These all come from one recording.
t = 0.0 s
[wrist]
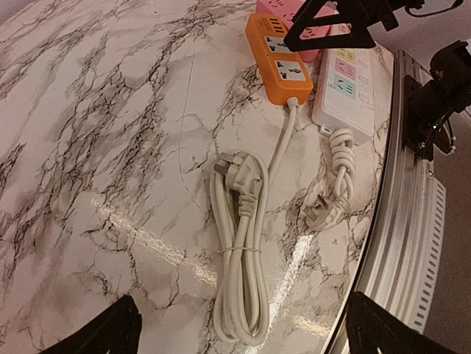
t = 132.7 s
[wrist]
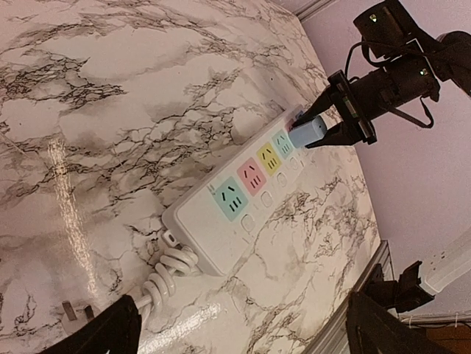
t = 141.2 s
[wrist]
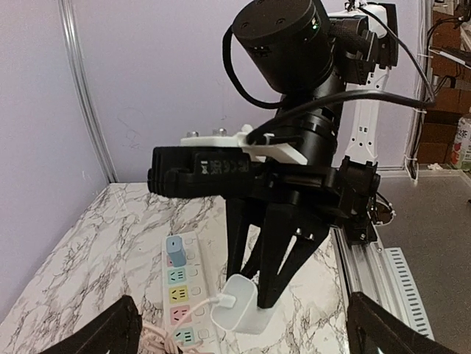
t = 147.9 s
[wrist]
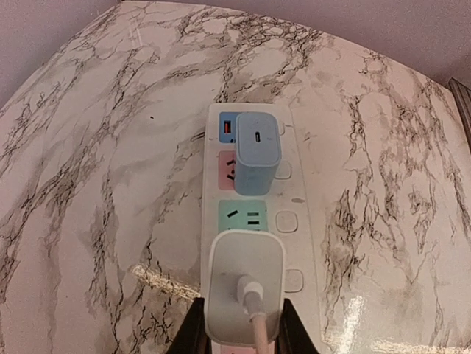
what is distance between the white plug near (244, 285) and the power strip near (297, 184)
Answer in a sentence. They're about 12 centimeters apart.
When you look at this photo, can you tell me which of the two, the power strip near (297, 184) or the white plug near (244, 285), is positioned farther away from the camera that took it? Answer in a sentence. The power strip, it's more distant.
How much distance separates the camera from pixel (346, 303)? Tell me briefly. 17 centimeters from the camera.
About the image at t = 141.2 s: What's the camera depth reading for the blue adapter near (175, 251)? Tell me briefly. Somewhere near 42 centimeters.
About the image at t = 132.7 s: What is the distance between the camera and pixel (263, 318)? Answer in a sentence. I'd say 27 centimeters.
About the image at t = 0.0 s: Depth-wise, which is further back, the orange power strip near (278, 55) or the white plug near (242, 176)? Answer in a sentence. The orange power strip is further.
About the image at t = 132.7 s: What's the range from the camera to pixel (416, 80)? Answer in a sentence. The camera is 23 centimeters from pixel (416, 80).
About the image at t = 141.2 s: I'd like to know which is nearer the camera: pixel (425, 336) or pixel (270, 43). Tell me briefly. Going with pixel (270, 43).
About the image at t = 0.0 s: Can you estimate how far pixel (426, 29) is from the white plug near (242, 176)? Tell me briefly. ~56 centimeters
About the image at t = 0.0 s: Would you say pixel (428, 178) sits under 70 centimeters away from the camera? yes
